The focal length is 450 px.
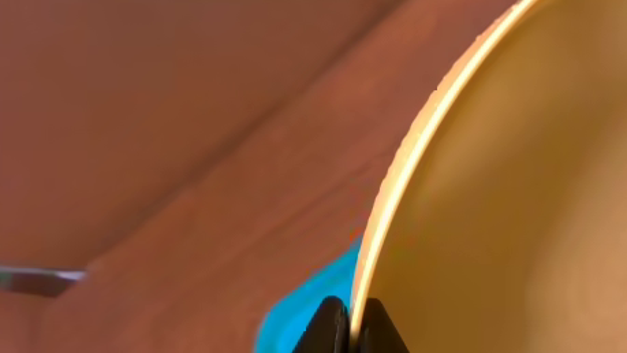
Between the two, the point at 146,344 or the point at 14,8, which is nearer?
the point at 14,8

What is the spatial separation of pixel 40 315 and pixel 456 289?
102.1 cm

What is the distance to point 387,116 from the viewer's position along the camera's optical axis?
45.6cm

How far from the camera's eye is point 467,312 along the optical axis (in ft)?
0.388

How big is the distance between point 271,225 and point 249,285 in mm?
72

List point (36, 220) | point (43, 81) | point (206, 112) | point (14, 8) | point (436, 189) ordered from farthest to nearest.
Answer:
point (36, 220) → point (206, 112) → point (43, 81) → point (14, 8) → point (436, 189)

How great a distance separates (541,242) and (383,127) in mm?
337

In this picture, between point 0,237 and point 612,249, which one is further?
point 0,237

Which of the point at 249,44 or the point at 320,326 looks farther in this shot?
the point at 249,44

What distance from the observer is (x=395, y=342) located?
0.072 metres

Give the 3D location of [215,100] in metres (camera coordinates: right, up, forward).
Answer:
(-0.122, 0.095, 0.567)

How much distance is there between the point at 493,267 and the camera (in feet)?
0.391

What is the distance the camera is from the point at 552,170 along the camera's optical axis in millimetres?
120

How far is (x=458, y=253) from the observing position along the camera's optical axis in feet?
0.373

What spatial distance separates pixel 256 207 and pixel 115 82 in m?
0.214

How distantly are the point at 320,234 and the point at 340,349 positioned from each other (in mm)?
392

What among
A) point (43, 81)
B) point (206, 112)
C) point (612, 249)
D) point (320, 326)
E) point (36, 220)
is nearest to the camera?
point (320, 326)

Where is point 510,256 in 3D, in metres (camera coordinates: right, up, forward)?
(0.055, -0.022, 0.121)

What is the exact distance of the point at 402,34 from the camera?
481mm

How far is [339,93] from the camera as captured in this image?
52.2 centimetres

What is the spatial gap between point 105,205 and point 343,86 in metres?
0.427

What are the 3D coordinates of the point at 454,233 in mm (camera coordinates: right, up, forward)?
(36, -15, 112)

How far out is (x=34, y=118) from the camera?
54.1 centimetres
